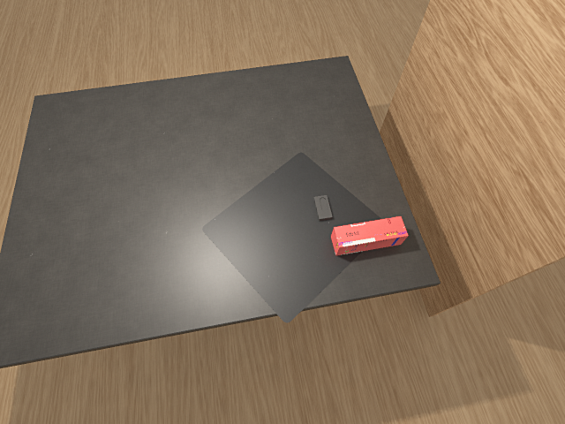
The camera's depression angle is 63°.
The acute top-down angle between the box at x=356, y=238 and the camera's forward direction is 80°.
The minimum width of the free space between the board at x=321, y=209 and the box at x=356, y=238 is 2.0 inches.
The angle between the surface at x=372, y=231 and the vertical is 90°.
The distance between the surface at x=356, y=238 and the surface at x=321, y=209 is 5.7 inches.
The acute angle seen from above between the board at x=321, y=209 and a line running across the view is 81°.
